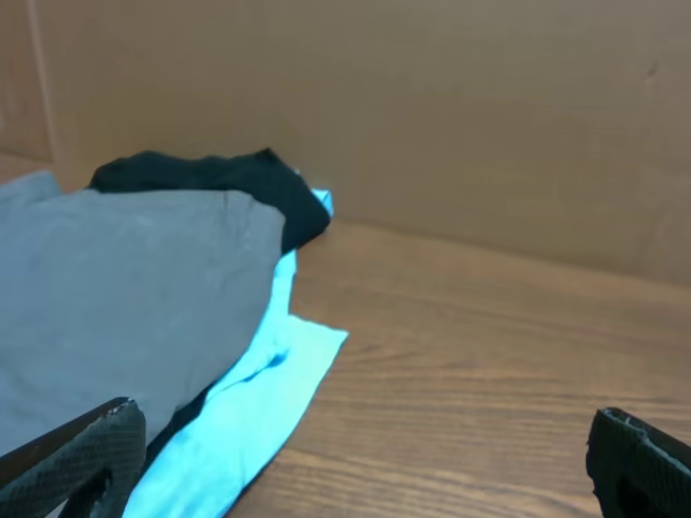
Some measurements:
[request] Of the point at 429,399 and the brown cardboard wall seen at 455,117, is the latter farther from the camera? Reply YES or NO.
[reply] YES
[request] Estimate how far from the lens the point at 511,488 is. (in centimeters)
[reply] Roughly 29.4 cm.
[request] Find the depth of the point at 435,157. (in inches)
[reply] Maybe 22.9 in.
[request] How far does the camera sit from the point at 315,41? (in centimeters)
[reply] Close to 53.2 cm.
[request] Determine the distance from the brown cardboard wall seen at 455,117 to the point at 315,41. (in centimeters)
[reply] Straight line: 18.5 cm.
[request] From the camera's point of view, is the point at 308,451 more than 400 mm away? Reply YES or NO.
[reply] NO
